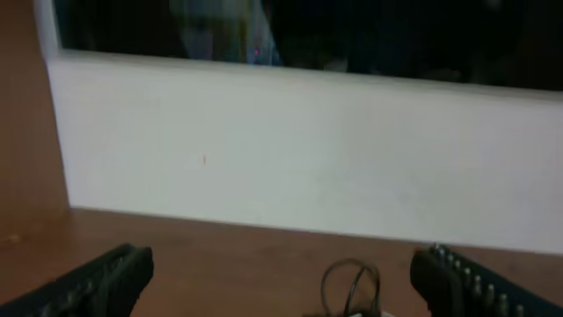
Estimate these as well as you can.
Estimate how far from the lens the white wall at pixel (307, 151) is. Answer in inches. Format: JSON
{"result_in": 25.0}

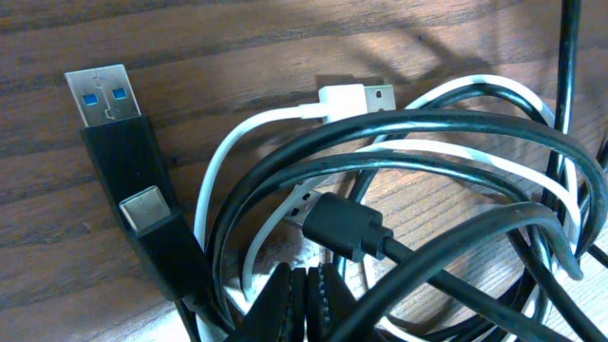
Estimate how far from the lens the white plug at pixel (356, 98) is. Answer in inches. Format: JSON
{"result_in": 3.9}

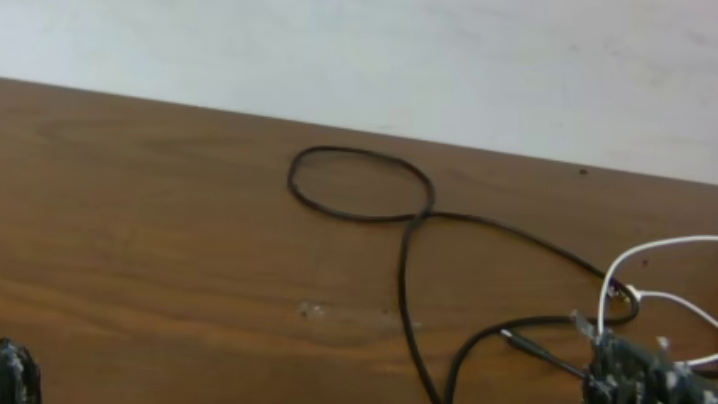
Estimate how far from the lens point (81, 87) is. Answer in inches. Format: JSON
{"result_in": 22.8}

